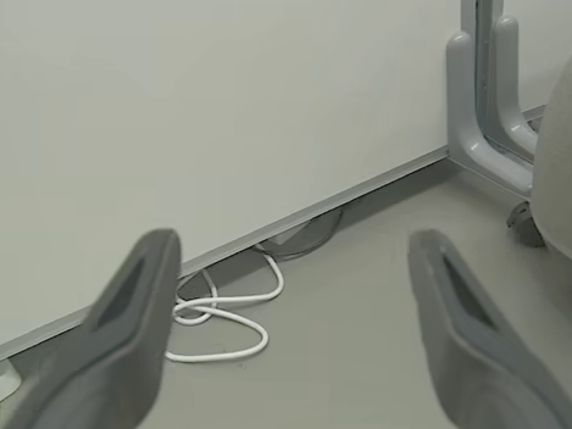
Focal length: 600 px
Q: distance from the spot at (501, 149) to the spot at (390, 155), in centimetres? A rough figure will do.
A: approximately 18 cm
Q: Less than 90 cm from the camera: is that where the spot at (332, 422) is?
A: yes
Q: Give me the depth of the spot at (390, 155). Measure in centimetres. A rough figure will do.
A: approximately 82 cm
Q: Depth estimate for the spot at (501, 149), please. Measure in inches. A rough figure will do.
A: approximately 34 in
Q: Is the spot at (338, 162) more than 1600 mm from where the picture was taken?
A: no
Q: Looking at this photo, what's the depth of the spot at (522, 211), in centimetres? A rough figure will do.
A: approximately 78 cm
